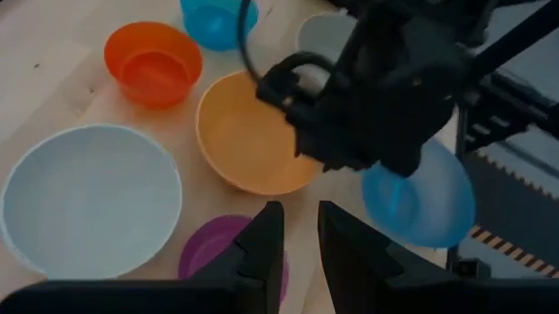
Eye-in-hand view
Prompt: Measure how far the spot at (290,20) and the orange bowl at (252,138) are from each other. No need to be exact. Answer in a sentence.
Response: The actual distance between the spot at (290,20) and the orange bowl at (252,138) is close to 27 centimeters.

Prompt: Has the spot at (479,171) got more than 80 centimeters of space between it and the camera? True or false?
Response: true

